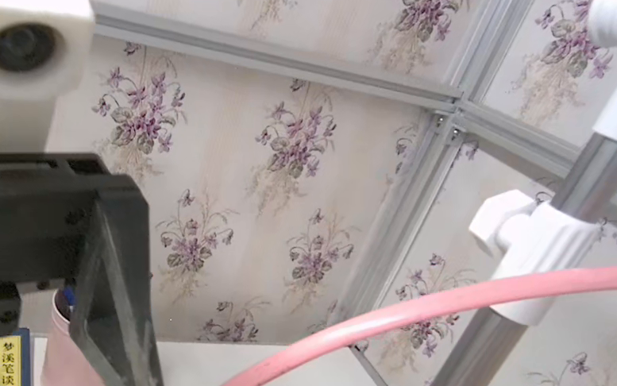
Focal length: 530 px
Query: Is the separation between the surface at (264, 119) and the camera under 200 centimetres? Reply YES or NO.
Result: YES
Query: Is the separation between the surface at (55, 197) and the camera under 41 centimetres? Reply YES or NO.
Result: YES
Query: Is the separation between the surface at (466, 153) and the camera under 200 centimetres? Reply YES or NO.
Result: YES
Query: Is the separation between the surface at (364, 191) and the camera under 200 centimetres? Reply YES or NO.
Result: YES
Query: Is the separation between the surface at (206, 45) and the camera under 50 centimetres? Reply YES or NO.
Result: NO
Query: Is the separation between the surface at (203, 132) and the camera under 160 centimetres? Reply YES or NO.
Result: YES
